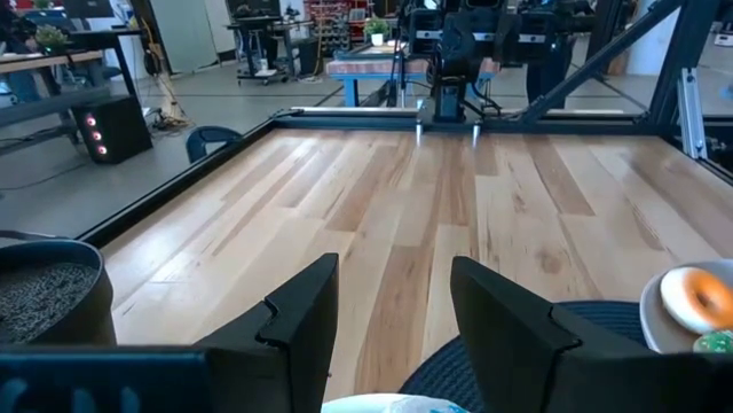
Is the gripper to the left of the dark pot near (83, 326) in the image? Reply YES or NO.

NO

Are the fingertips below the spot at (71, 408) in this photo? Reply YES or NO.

NO.

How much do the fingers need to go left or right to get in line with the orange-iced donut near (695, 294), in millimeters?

It comes to 222 mm to the right.

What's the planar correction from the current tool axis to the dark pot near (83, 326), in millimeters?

Go 159 mm to the left and 66 mm down.

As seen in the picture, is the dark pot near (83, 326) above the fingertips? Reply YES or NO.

NO.

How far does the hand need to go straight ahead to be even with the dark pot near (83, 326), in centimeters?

Approx. 6.1 cm.

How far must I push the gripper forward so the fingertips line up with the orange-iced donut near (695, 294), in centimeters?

13.0 cm or so.

